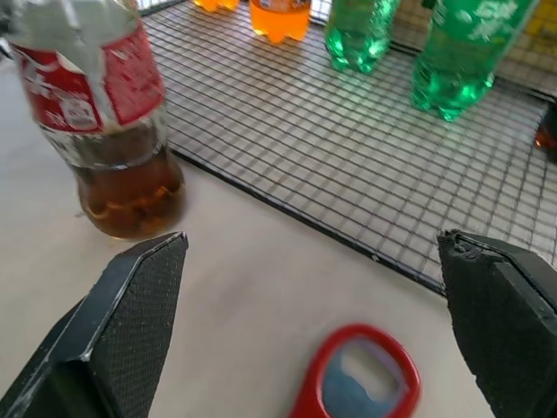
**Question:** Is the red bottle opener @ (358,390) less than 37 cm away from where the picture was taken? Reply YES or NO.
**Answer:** YES

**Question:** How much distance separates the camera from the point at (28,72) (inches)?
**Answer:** 5.2 in

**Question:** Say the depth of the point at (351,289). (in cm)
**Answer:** 18.9 cm

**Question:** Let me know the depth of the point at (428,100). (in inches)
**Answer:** 11.7 in

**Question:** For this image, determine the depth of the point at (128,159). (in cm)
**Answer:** 16.7 cm

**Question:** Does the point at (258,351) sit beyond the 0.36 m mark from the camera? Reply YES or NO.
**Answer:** NO

